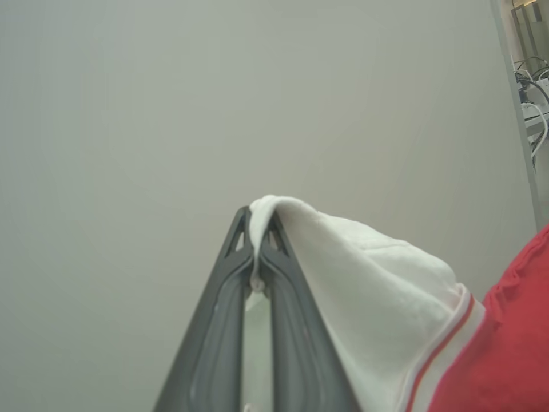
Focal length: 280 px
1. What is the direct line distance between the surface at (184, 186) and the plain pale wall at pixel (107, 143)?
13.0 centimeters
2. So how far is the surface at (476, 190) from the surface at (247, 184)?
45.9 centimeters
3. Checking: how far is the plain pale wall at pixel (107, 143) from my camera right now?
39.1 centimeters
